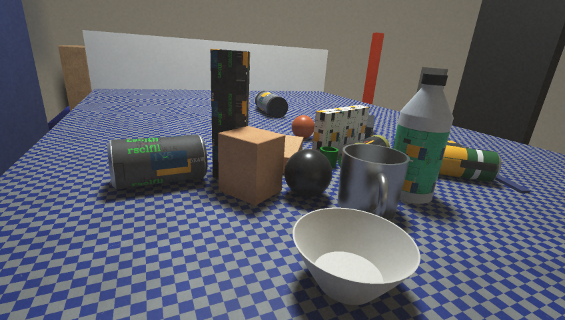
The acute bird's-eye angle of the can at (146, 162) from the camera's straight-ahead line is 61 deg.
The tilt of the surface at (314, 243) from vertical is 30 deg.
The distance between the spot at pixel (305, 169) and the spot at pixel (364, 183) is 0.075 m.
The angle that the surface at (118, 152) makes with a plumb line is 48 deg.
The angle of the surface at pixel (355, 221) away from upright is 27 deg.
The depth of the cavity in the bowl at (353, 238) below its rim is 0.036 m.
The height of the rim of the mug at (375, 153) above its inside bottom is 0.070 m.
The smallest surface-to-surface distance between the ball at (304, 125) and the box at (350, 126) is 0.072 m.
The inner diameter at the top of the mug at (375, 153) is 0.076 m.
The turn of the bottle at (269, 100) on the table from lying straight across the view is 68 deg.
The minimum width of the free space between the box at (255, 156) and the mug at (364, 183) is 0.078 m.
